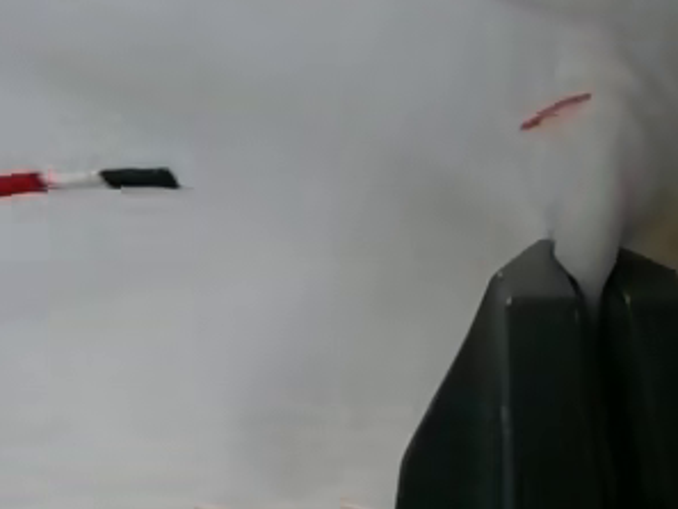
the spot at (81, 450) depth (from camera)	5.7 inches.
viewer distance to the spot at (103, 489)	5.6 inches.
the spot at (628, 261) distance to camera	3.3 inches.
